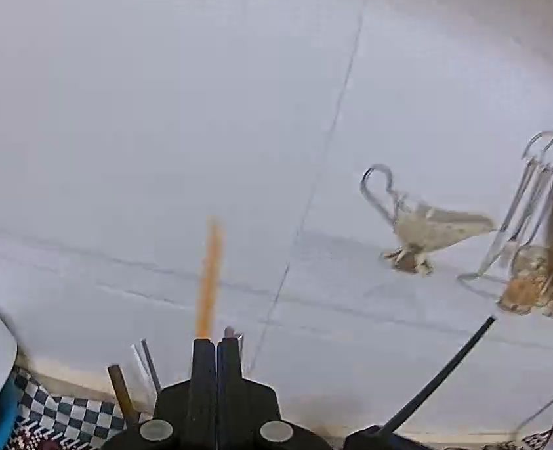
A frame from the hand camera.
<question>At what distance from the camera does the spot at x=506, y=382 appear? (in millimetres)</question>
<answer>407 mm.</answer>
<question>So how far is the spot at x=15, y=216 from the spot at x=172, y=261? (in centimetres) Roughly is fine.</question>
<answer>15 cm.</answer>
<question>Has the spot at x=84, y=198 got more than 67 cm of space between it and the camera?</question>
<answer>No.</answer>
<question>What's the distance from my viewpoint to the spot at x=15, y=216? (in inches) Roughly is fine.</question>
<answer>12 in.</answer>
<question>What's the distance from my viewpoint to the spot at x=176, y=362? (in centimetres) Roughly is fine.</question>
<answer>37 cm.</answer>
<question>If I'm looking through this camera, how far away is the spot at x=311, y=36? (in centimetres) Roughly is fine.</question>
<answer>25 cm.</answer>
